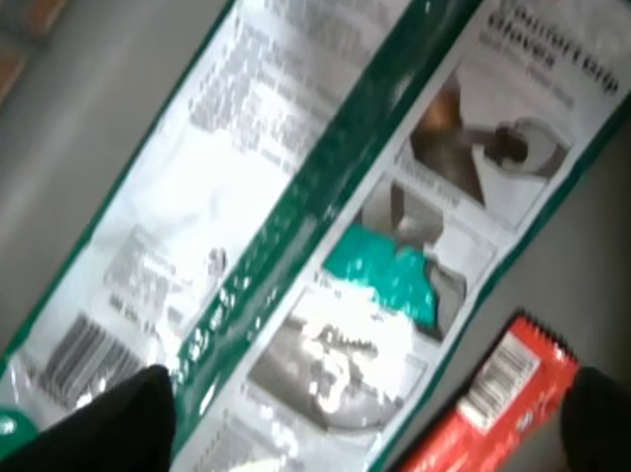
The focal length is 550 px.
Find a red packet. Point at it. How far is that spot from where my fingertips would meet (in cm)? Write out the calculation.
Where the fingertips would meet: at (358, 398), depth ~ 9.5 cm
Red packet: at (523, 379), depth ~ 19.7 cm
Ahead = object depth - fingertip depth = 19.7 - 9.5 = 10.2 cm
Right of the fingertips ~ 5.8 cm
Down from the fingertips ~ 2.9 cm
Straight-line distance = sqrt(ahead**2 + right**2 + down**2) = sqrt(10.2**2 + 5.8**2 + 2.9**2) = 12.1 cm
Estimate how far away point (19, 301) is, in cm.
20.1
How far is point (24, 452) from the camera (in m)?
0.065
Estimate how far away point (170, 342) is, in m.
0.193
